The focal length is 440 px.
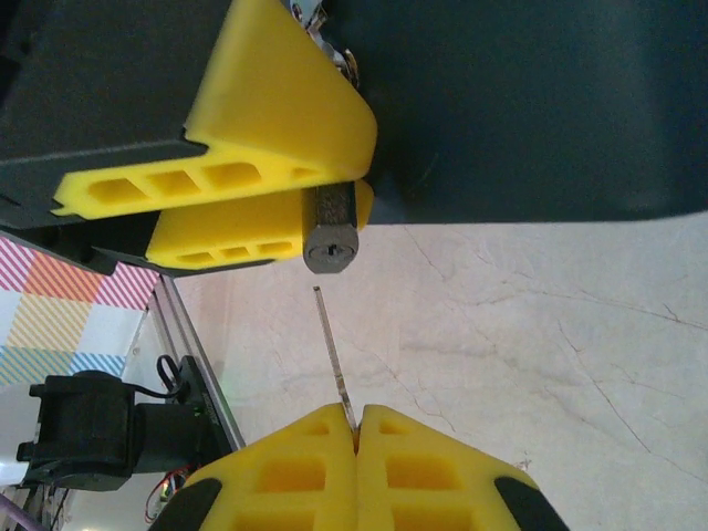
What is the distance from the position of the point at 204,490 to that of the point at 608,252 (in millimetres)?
191

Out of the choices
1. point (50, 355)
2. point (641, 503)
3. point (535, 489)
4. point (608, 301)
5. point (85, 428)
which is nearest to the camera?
point (535, 489)

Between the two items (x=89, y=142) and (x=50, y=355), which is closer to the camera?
(x=89, y=142)

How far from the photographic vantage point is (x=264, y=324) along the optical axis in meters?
0.399

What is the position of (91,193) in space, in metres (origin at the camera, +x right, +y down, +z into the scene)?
(-0.048, -0.014, 0.080)

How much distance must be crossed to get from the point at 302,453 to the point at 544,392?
0.530 feet

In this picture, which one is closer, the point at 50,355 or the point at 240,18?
the point at 240,18

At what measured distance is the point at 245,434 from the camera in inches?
15.08

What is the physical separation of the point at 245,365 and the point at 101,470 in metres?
0.138

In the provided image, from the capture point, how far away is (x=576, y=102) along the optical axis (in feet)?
0.217

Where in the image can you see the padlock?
(332, 235)

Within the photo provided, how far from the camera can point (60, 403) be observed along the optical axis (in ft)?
1.123

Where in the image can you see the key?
(332,354)

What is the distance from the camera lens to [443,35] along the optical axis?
0.269 ft

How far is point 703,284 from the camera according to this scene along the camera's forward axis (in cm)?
16.3

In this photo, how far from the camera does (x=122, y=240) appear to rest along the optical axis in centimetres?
12.2

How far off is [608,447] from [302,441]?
156mm

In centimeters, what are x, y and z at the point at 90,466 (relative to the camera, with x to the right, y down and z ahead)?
(-20.3, 15.7, 33.8)

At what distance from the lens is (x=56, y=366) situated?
65.3cm
